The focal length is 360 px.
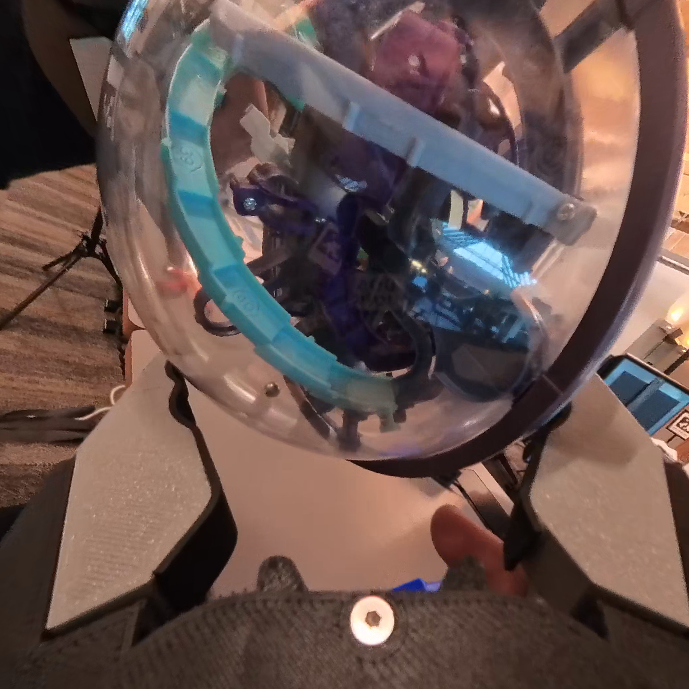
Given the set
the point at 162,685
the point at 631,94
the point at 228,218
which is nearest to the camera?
the point at 162,685

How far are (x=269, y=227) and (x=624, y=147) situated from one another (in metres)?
0.070

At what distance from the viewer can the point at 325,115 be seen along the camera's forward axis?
76 mm

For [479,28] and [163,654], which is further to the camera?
[479,28]

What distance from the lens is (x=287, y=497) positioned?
474 millimetres

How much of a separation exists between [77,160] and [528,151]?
31.5 centimetres

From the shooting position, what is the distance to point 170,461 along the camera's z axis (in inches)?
3.15

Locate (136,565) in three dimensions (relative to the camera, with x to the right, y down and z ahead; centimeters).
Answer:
(-3.4, 3.7, 6.0)

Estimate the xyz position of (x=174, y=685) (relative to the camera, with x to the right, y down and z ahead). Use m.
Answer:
(-0.020, 0.041, 0.042)

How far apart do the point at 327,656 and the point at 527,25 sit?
0.110 m

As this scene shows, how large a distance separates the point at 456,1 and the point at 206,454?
0.105m

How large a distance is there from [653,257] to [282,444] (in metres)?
0.542

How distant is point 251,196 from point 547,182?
0.199ft

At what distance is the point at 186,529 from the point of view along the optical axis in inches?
2.54

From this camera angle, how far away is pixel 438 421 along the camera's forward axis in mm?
86

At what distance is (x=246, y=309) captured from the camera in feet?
0.265

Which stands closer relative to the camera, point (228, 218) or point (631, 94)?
point (631, 94)

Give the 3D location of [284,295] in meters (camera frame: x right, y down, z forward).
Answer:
(-0.013, -0.011, 0.086)

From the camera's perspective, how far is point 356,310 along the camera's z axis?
84 mm

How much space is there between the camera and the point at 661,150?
6.0cm

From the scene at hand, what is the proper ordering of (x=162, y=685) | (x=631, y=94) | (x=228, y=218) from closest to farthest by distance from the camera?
(x=162, y=685) < (x=631, y=94) < (x=228, y=218)

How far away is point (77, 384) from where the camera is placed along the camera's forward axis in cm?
141.4

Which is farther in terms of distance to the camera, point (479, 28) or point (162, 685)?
point (479, 28)
